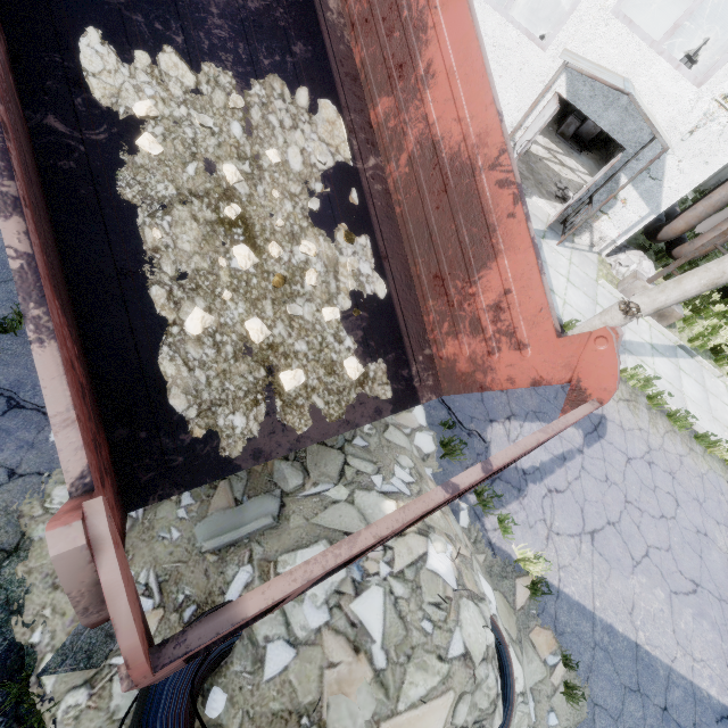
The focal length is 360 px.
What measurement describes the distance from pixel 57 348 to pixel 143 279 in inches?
62.4

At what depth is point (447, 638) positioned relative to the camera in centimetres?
320

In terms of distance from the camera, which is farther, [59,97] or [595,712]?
[595,712]

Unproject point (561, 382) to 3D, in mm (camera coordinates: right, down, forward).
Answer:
(1559, 148, 2875)

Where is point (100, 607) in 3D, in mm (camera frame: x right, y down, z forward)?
(-684, 634, 945)

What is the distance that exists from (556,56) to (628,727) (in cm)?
1299

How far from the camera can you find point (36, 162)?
234cm

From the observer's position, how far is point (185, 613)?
3.12m

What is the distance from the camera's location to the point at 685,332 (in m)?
11.4

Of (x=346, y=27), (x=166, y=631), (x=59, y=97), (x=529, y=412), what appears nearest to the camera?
(x=59, y=97)

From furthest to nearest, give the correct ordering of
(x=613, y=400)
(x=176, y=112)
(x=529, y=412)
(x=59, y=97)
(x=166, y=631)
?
(x=613, y=400) > (x=529, y=412) > (x=166, y=631) > (x=176, y=112) > (x=59, y=97)

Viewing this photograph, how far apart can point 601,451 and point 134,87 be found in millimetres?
8353

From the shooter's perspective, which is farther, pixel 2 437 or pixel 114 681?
pixel 2 437

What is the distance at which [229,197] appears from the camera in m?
2.97

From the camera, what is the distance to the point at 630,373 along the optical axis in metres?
8.42

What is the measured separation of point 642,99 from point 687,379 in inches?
280

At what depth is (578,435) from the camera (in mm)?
6840

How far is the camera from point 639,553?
19.9 ft

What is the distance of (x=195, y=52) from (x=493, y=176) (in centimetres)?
268

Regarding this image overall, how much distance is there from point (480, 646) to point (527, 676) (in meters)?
1.56

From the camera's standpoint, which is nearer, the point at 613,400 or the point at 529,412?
the point at 529,412

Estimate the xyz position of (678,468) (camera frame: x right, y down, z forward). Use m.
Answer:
(6.65, 2.20, 7.70)

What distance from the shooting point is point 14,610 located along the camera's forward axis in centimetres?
288
